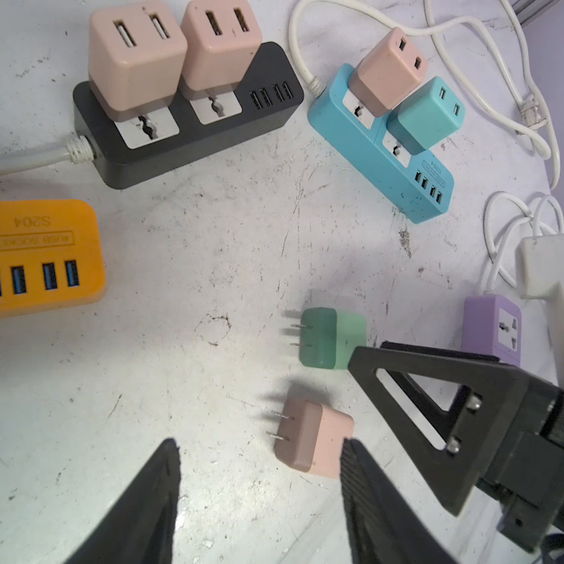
Q1. If an ultrasonic sensor beside the lens pinged both, which echo would return last: the purple socket or the loose pink plug? Answer in JSON.
A1. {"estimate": "the purple socket"}

Q2. If a pointer landed on the orange strip seen at <17, 254> when it was meant for the teal strip seen at <368, 141>, which direction would correct it, right or left? Answer in JSON.
A2. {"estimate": "right"}

Q3. With y measured upward from the image's bottom edge, which of the black strip seen at <193, 132> or the loose pink plug comes first when sorting by y ascending? Answer in JSON.
A3. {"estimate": "the loose pink plug"}

Q4. When shrinking the frame from the left edge only, which survives the crop longest, the teal strip seen at <368, 141> or the purple socket? Answer in JSON.
A4. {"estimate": "the purple socket"}

Q5. If the image is cropped to the columns between its right edge and the purple socket's center, is the loose pink plug's center inside the crop? Answer in JSON.
A5. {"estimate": "no"}

Q6. In a mirror-image copy of this photo, is the black strip seen at <193, 132> to the left or right of the orange strip seen at <17, 254>? Answer in JSON.
A6. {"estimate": "left"}

